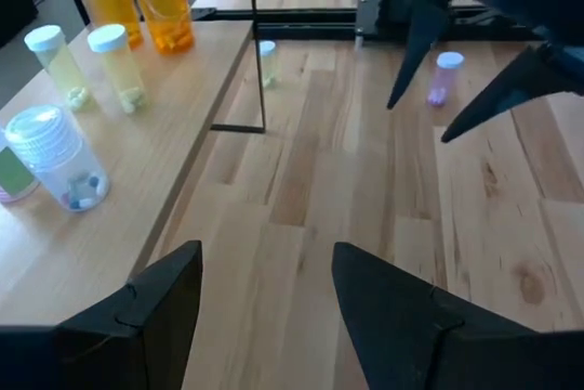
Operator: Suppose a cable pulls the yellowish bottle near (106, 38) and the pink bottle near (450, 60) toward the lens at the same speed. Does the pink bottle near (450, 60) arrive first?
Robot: no
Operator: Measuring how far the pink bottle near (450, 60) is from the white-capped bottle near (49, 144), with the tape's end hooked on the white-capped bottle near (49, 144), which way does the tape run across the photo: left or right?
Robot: right
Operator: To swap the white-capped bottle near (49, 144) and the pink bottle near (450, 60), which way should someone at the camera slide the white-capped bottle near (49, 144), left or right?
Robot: right
